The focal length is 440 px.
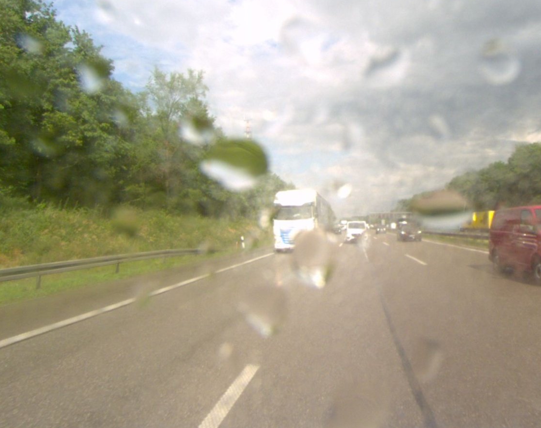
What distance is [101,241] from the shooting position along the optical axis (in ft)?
74.6

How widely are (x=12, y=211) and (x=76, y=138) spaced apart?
16.0 ft

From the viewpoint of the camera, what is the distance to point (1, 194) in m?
23.3

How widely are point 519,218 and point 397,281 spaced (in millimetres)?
3946

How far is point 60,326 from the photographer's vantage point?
349 inches

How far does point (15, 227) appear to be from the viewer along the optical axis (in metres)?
19.1

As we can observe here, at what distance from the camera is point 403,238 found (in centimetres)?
3867

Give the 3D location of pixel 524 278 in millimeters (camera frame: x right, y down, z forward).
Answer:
(6455, 1638, 10031)

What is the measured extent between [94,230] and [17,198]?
324 cm

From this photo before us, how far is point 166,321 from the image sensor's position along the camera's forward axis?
865cm

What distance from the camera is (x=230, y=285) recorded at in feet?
43.7

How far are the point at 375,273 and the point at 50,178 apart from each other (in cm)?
2143

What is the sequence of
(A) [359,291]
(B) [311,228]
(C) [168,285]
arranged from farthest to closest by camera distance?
(B) [311,228]
(C) [168,285]
(A) [359,291]

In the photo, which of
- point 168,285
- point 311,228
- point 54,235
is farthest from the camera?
point 311,228

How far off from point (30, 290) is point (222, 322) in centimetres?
863

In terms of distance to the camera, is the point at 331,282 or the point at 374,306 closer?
the point at 374,306

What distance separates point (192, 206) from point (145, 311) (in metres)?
36.9

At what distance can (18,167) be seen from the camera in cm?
2348

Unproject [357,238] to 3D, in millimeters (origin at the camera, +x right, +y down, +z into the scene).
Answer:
(7926, 2157, 37301)

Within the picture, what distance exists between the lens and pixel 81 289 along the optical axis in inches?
561

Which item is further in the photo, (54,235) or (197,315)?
(54,235)

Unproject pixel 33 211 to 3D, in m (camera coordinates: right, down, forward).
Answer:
(-9.70, -0.01, 21.21)

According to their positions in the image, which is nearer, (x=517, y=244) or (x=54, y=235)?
(x=517, y=244)
